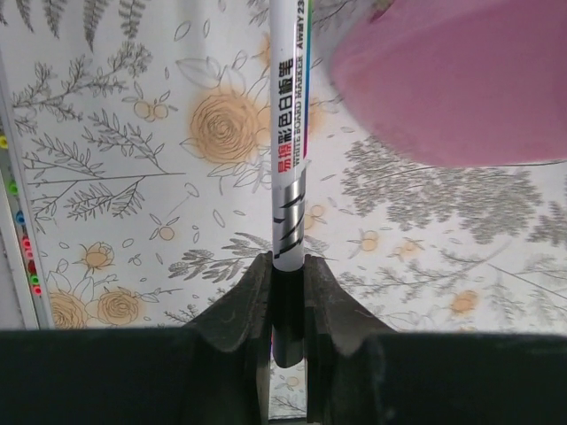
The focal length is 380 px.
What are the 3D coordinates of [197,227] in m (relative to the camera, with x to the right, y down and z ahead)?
(-0.056, 0.010, 0.249)

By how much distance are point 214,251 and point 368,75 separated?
14.5 cm

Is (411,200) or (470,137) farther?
(411,200)

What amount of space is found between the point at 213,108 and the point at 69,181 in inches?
3.87

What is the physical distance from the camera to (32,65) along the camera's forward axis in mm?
215

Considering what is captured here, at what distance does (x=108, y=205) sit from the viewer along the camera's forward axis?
24.1 cm

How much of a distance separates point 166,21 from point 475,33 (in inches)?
6.40

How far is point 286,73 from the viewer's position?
9.6 centimetres

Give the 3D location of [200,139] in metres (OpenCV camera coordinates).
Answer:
(-0.050, -0.044, 0.232)

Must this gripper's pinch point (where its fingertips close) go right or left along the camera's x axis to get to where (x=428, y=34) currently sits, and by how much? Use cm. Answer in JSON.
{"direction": "right", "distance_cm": 4.9}

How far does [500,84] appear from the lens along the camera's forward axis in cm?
12.9

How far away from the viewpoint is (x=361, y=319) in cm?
8.1

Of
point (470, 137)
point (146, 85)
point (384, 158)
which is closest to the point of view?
point (470, 137)

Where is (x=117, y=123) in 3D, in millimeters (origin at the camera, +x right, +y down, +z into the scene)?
(-97, -52, 227)

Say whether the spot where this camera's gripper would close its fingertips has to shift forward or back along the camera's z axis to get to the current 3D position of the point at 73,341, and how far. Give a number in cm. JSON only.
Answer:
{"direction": "back", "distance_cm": 11.5}

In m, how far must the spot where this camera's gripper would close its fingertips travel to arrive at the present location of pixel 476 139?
0.096

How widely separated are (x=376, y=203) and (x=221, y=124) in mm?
111

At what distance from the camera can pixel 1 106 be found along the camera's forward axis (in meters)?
0.220

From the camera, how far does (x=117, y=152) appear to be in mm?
231

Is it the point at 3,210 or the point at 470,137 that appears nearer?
the point at 470,137

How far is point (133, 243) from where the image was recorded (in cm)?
24.9

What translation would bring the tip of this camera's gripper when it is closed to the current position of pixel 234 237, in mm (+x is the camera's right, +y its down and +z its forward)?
(-36, -4, 104)

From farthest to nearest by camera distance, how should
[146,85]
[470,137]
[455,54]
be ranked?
[146,85] → [470,137] → [455,54]

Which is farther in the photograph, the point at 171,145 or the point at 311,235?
the point at 311,235

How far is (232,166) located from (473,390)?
21.8 centimetres

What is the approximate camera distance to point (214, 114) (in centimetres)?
22.8

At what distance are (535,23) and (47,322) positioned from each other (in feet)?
1.017
